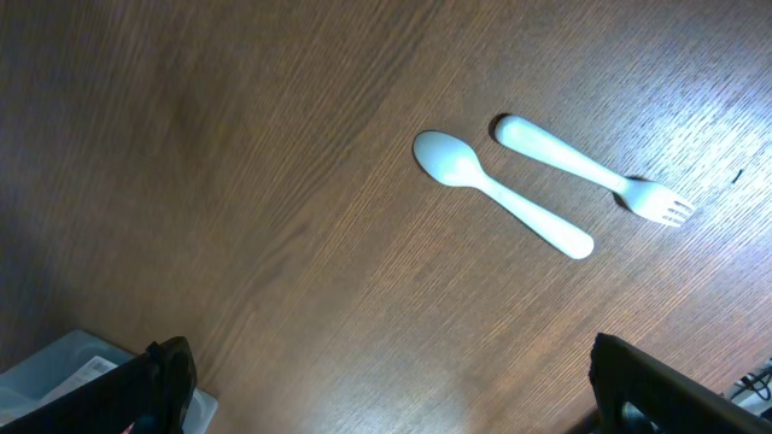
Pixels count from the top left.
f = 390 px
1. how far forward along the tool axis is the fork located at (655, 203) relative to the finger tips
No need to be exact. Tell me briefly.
186 mm in the pointing direction.
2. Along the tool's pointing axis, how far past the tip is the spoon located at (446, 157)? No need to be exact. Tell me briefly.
203 mm from the fingertips.
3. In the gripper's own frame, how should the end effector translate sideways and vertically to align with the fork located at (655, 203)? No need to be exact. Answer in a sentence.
Move 194 mm to the right and 36 mm down.
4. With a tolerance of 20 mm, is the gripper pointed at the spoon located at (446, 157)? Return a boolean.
false
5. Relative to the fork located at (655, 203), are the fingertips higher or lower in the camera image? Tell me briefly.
In the camera image, the fingertips appear lower than the fork located at (655, 203).
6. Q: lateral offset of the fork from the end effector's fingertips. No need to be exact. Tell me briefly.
194 mm to the right.
